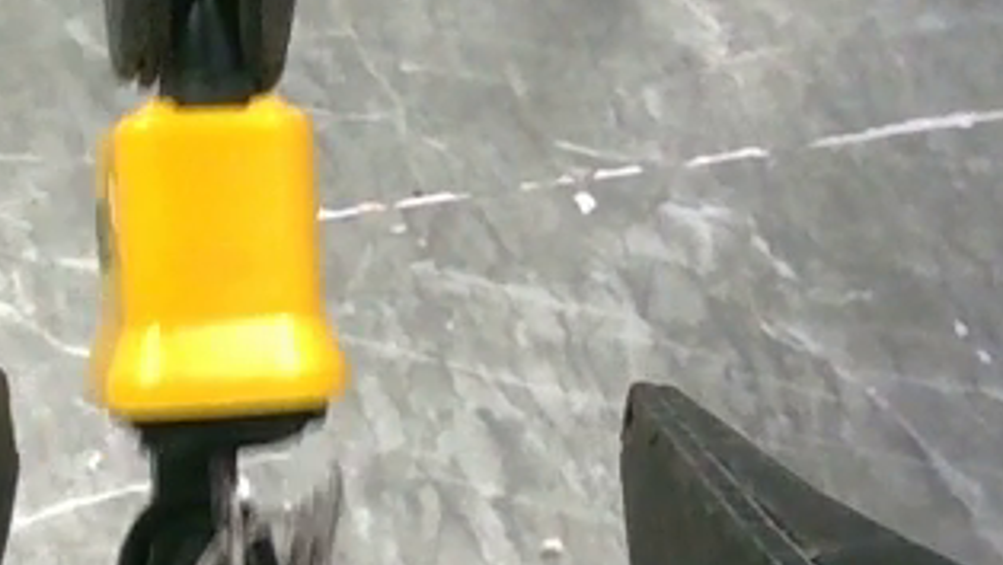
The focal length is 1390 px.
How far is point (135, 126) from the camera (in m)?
0.15
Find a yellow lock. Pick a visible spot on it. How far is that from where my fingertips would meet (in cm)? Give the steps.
Where the fingertips would meet: pixel (309, 417), depth: about 14.9 cm
Yellow lock: pixel (212, 343), depth: about 15.3 cm
Forward = object depth - fingertip depth = 15.3 - 14.9 = 0.4 cm
Right of the fingertips: about -1.1 cm
Down from the fingertips: about -0.8 cm
Distance = sqrt(forward^2 + right^2 + down^2) = sqrt(0.4^2 + (-1.1)^2 + (-0.8)^2) = 1.4 cm
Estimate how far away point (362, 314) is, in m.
0.44
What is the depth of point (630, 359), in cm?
43.2
